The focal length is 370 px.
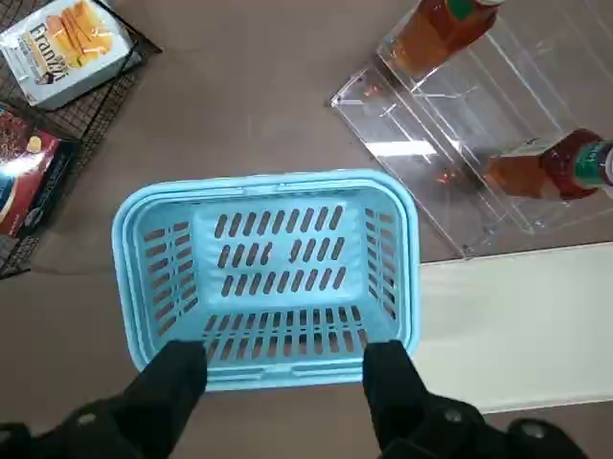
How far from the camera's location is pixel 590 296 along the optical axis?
1.922 ft

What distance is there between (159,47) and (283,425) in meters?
0.623

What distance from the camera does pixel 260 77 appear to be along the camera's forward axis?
53.6 centimetres

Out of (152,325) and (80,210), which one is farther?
(80,210)

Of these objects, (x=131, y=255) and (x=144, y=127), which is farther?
(x=144, y=127)

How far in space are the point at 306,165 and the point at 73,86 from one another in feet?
1.096

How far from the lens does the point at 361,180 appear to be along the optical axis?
0.381 meters

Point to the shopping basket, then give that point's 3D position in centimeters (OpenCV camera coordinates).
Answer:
(268, 277), at (-6.3, 6.9, 57.7)

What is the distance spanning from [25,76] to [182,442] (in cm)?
60.4

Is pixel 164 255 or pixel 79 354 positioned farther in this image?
pixel 79 354

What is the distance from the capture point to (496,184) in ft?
1.575

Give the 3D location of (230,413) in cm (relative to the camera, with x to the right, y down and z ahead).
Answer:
(-13.3, 30.3, 61.8)

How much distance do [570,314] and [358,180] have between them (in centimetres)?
46.3

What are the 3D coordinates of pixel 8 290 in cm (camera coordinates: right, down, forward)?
(-47.8, 9.0, 58.3)

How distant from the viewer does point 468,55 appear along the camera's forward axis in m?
0.531

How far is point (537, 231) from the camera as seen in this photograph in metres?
0.571

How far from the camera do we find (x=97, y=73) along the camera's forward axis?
0.491 metres

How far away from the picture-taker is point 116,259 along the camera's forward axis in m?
0.389
